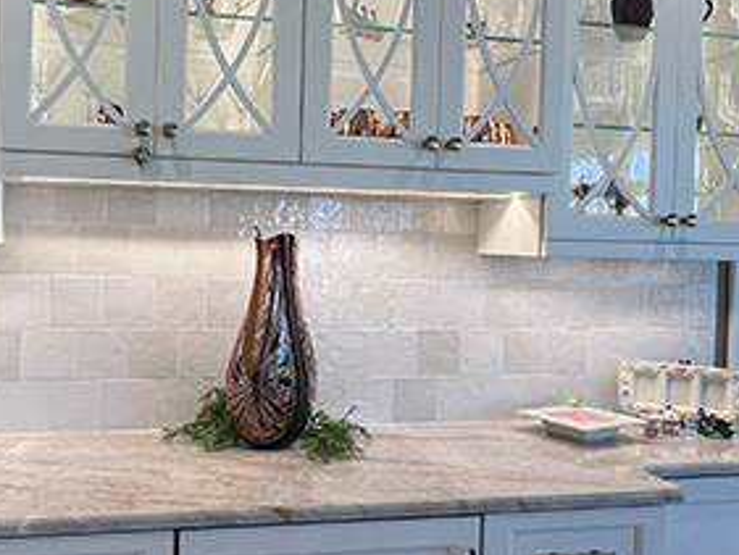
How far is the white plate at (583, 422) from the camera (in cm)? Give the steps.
Edge pixels: (522, 415), (645, 425)
True span ≈ 31.9 cm
Apparent span = √((645 - 522)² + (425 - 415)²) = 123 px
Focal length ≈ 950 px
Distance = focal length · true span / apparent span = 950 · 31.9 / 123 = 246.4 cm
